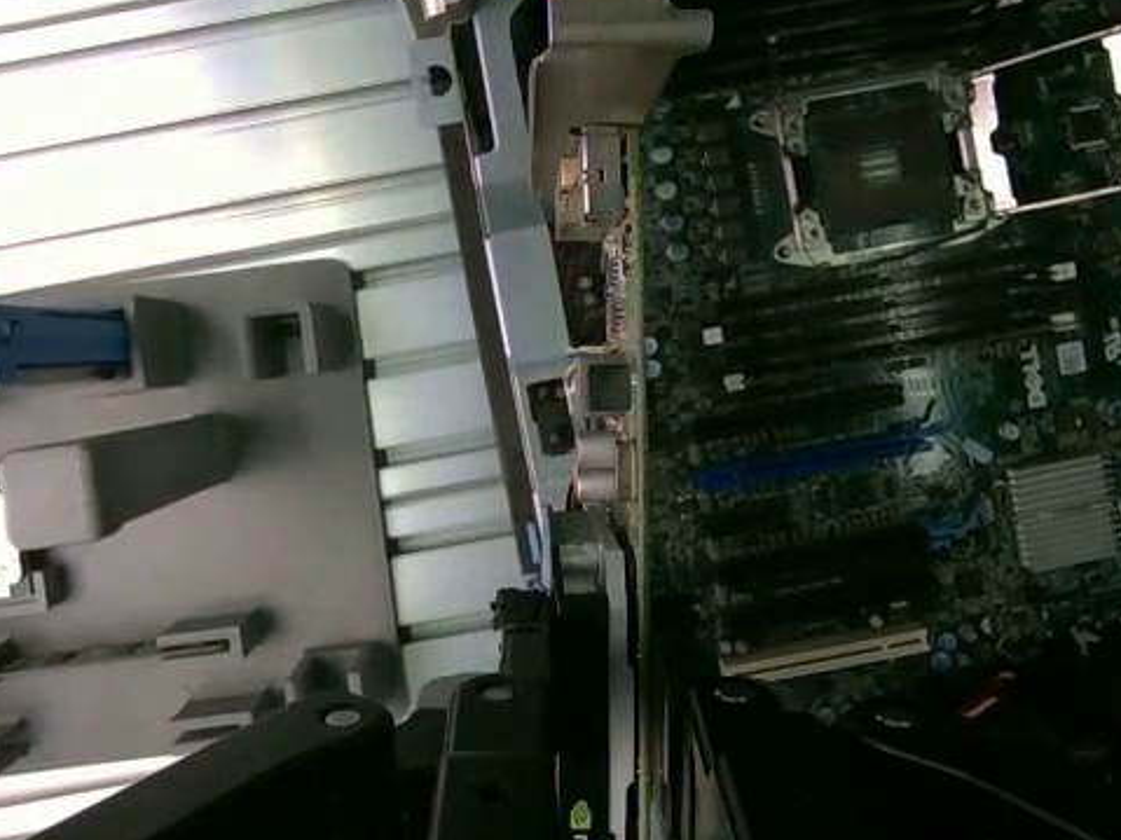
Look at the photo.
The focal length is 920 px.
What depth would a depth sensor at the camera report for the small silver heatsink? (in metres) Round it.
0.39 m
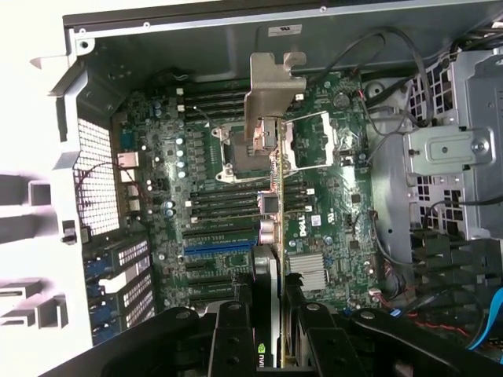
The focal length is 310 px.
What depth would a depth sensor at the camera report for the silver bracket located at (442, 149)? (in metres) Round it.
0.31 m
